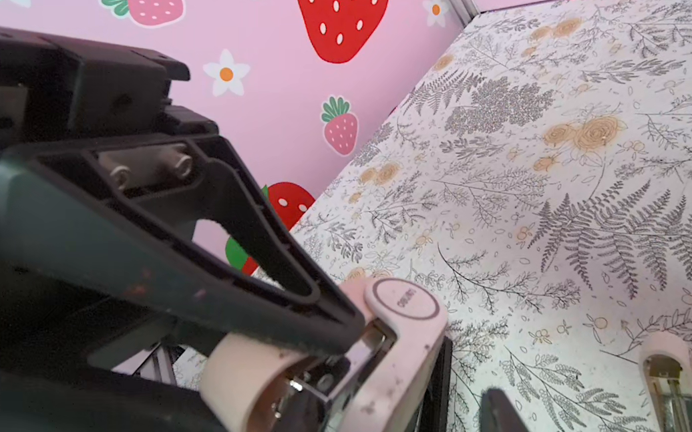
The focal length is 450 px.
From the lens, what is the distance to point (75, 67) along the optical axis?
4.51 inches

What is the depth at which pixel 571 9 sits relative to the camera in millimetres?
569

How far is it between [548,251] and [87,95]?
34.4 centimetres

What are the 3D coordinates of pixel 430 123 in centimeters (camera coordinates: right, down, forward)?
(12.3, -12.5, 62.5)

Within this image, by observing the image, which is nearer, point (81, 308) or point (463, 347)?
point (81, 308)

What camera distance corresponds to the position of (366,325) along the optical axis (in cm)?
12.4

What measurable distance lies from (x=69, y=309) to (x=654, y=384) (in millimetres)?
238

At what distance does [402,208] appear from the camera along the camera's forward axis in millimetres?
539

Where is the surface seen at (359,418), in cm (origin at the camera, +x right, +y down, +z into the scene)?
(0.4, 3.9, 9.9)

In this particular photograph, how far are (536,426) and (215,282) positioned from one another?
268 millimetres

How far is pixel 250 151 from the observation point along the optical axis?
70.8 centimetres

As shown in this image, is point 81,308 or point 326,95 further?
point 326,95

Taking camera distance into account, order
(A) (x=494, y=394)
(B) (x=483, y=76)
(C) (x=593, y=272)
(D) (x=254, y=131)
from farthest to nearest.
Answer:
(D) (x=254, y=131), (B) (x=483, y=76), (C) (x=593, y=272), (A) (x=494, y=394)

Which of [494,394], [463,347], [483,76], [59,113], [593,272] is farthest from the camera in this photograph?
[483,76]

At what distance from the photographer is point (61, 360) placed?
121 millimetres

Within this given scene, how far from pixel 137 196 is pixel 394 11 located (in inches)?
28.98

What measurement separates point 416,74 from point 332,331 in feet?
2.512

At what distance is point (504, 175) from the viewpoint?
0.455 meters

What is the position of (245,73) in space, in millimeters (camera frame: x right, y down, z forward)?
(-147, -203, 677)

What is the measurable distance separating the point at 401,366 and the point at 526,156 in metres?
0.397

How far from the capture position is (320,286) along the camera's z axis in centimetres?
12.4

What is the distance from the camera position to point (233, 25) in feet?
2.141
